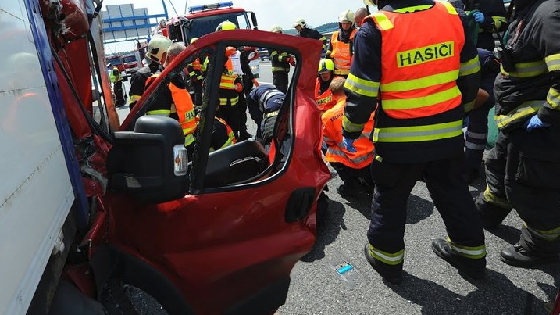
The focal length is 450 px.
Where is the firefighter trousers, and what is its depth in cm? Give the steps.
Pixel: (533, 180)
Edges: (528, 250), (537, 130)
Apparent size = √((537 − 528)² + (250 − 130)²) = 120 px
Real size ≈ 61.9 cm
Depth = focal length × real size / apparent size = 450 × 61.9 / 120 = 232.1 cm
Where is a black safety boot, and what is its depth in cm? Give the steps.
Pixel: (526, 257)
Edges: (500, 255), (557, 259)
Apparent size = √((557 − 500)² + (259 − 255)²) = 57 px
Real size ≈ 30.2 cm
Depth = focal length × real size / apparent size = 450 × 30.2 / 57 = 238.4 cm
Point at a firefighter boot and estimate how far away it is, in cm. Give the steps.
Pixel: (459, 260)
Edges: (431, 242), (485, 276)
Apparent size = √((485 − 431)² + (276 − 242)²) = 64 px
Real size ≈ 33.2 cm
Depth = focal length × real size / apparent size = 450 × 33.2 / 64 = 233.4 cm
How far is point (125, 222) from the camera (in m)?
1.736
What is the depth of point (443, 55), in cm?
213.6
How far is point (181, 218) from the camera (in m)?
1.655
